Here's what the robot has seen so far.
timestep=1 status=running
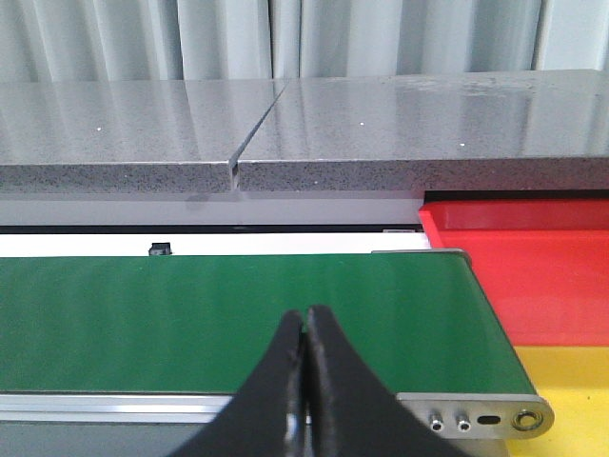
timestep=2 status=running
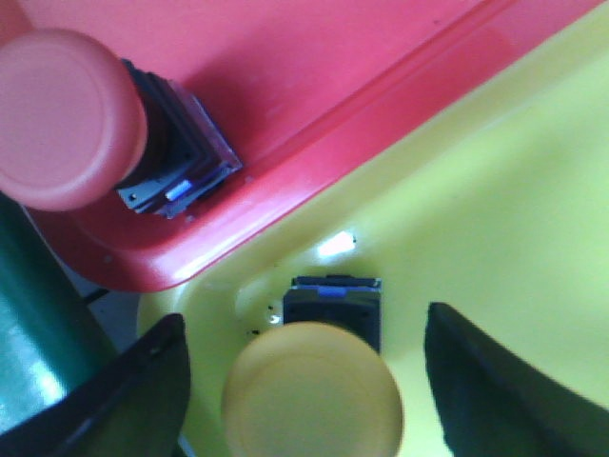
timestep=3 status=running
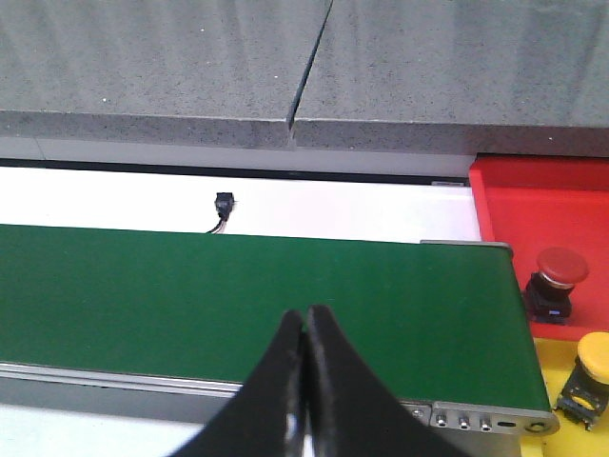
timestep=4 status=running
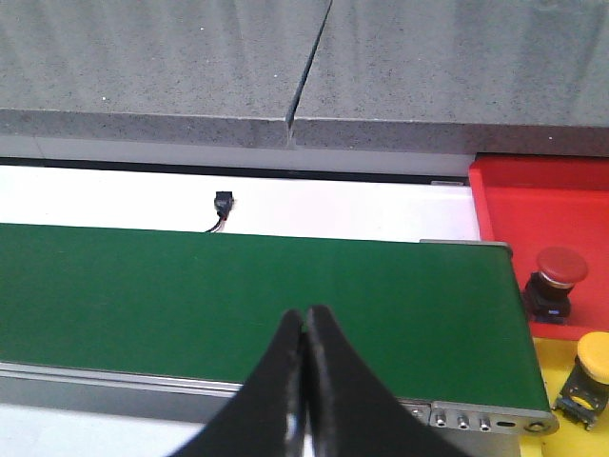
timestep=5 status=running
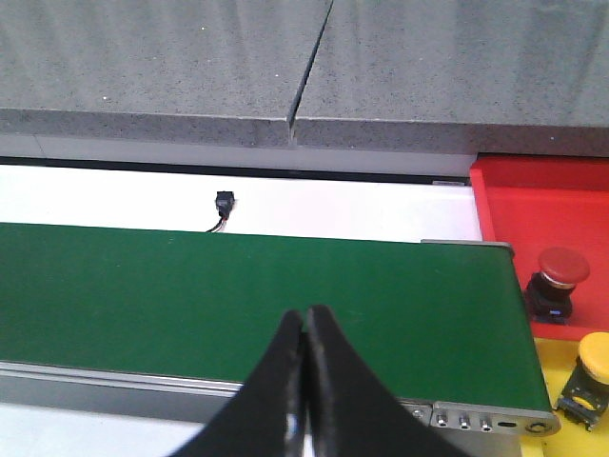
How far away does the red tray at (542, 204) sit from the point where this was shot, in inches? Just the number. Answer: 22
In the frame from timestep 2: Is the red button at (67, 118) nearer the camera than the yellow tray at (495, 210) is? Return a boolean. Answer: True
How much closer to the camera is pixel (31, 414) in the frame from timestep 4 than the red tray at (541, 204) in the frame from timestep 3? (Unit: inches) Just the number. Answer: 6
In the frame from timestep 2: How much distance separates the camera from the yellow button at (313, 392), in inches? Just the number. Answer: 4
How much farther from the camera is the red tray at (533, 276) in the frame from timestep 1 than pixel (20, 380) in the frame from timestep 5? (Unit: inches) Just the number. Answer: 4
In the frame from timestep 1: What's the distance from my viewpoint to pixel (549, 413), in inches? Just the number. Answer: 10
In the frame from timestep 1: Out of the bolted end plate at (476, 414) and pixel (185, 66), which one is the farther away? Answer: pixel (185, 66)
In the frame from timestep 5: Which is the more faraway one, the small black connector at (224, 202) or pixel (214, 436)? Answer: small black connector at (224, 202)
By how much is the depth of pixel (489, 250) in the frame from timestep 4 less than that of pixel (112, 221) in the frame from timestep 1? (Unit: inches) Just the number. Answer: 7
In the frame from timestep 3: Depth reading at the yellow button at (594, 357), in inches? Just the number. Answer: 13
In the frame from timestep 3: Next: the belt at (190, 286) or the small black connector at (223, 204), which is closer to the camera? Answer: belt
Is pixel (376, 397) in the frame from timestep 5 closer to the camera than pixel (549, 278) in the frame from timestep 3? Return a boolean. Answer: True
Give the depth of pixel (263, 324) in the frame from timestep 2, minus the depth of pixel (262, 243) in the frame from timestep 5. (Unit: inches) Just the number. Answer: -10
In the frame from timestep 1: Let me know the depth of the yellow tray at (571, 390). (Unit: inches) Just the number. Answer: 13
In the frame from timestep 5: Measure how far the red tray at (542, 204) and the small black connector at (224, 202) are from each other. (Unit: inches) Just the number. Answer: 15
